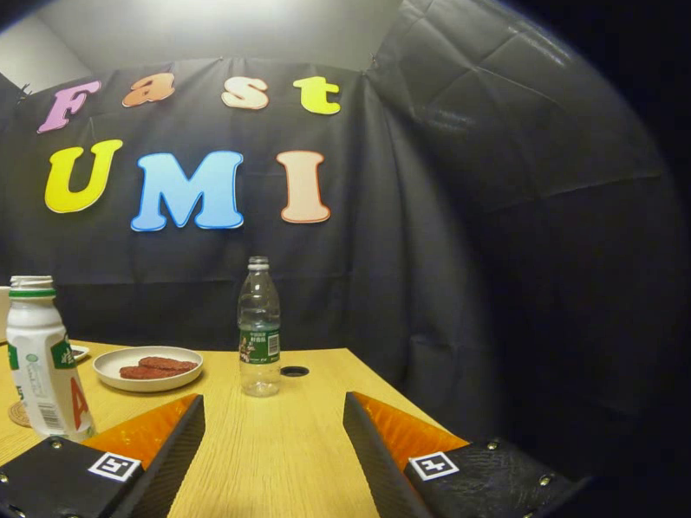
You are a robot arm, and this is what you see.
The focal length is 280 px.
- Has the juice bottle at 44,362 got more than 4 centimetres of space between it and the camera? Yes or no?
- yes
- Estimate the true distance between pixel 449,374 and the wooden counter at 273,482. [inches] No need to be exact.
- Around 26 inches.
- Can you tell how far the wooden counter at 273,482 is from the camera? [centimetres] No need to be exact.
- Somewhere near 16 centimetres.
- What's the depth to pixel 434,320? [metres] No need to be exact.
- Maybe 0.77 metres.
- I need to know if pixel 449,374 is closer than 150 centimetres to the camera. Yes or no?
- yes
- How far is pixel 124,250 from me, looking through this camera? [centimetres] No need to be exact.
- Looks like 70 centimetres.
